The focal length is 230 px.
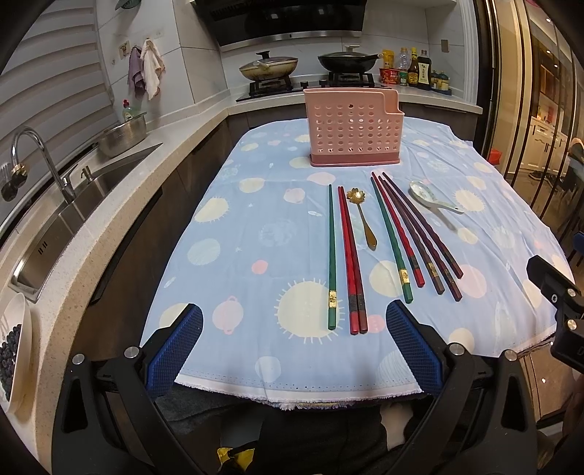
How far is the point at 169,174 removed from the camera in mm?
457

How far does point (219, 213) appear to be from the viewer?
34.5 centimetres

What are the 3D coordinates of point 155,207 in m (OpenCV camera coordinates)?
(-0.295, -0.064, 0.415)

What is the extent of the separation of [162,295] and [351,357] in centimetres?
22.8

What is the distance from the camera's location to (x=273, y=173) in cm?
41.5

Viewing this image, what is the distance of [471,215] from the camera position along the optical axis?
274 millimetres

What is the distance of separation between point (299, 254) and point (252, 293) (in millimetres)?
72

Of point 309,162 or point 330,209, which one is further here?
point 309,162

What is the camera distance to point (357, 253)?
0.255m

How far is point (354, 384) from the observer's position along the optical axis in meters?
0.154

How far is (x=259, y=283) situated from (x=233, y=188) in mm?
218

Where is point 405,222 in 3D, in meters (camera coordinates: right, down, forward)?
(0.155, -0.020, 0.281)

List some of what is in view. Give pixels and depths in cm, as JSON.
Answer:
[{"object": "gold spoon", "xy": [361, 216], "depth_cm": 30.1}, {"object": "pink perforated utensil holder", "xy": [353, 134], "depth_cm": 36.7}, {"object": "white ceramic spoon", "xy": [431, 197], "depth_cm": 31.2}, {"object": "blue patterned tablecloth", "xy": [256, 227], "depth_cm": 31.0}]

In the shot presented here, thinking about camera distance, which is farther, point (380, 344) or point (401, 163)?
point (401, 163)

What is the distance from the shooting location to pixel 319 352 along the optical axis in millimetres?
178

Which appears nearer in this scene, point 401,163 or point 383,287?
point 383,287

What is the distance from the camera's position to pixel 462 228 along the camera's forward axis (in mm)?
259

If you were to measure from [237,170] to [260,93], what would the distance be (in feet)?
2.573
